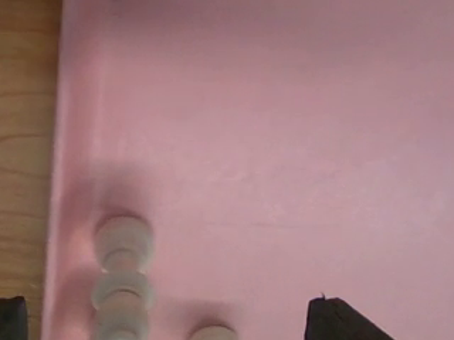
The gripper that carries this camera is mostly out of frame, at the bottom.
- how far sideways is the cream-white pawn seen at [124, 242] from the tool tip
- Left: 1.2 cm.
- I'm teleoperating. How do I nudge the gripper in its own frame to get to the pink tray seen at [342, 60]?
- Right: 4.3 cm; up: 3.0 cm; forward: 6.1 cm.
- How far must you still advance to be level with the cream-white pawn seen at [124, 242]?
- Approx. 5.3 cm.
